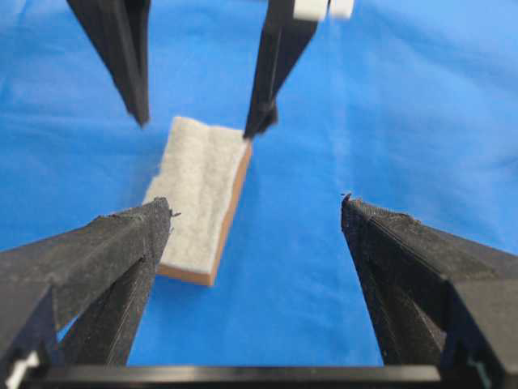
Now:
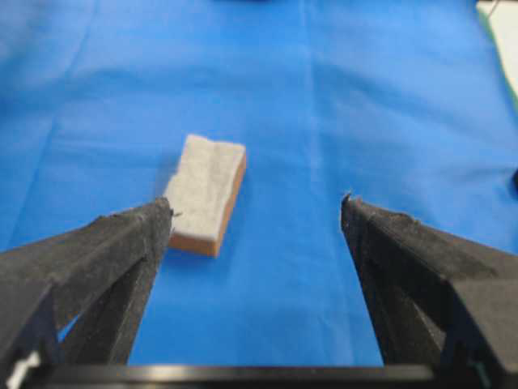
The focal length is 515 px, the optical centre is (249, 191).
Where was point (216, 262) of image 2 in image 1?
[210, 294]
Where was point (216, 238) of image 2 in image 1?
[209, 269]
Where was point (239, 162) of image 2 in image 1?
[241, 158]
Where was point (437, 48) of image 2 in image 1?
out of view
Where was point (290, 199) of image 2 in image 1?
[306, 201]
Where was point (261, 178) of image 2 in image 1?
[270, 170]
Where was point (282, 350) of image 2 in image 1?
out of view
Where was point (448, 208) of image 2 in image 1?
[509, 214]
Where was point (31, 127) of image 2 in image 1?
out of view
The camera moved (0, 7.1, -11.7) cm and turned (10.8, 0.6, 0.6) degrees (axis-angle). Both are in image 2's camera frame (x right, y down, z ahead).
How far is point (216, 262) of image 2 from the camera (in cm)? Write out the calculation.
Match in image 1: (210, 294)
Lens distortion: small
With the camera's turn undone = (210, 294) rotated by (-10.8, -0.6, -0.6) degrees = (204, 401)
Parallax in y = 401 - 262 = 139 px
Pixels from centre = 401 - 191 = 210 px
Depth = (focal length · move down - pixels from centre · move ahead) / parallax = (515 · 7.1 - 210 · (-11.7)) / 139 = (3656.5 - (-2457)) / 139 = 6113.5 / 139 = 44.0 cm
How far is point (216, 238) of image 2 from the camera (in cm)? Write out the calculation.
Match in image 1: (209, 269)
Lens distortion: small
With the camera's turn undone = (209, 269) rotated by (-10.8, -0.6, -0.6) degrees = (203, 373)
Parallax in y = 373 - 238 = 135 px
Pixels from centre = 373 - 191 = 182 px
Depth = (focal length · move down - pixels from centre · move ahead) / parallax = (515 · 7.1 - 182 · (-11.7)) / 135 = (3656.5 - (-2129.4)) / 135 = 5785.9 / 135 = 42.9 cm
